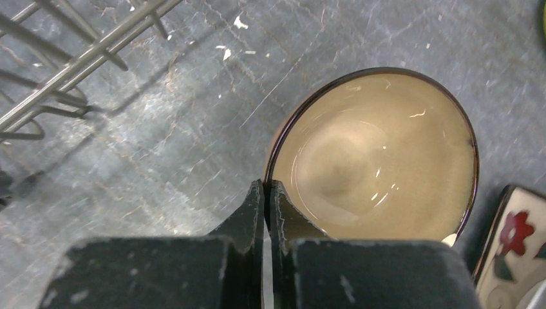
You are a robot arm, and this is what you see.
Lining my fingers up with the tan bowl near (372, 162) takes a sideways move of 6.8 cm right.
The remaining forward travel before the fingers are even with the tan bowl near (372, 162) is 3.1 cm.
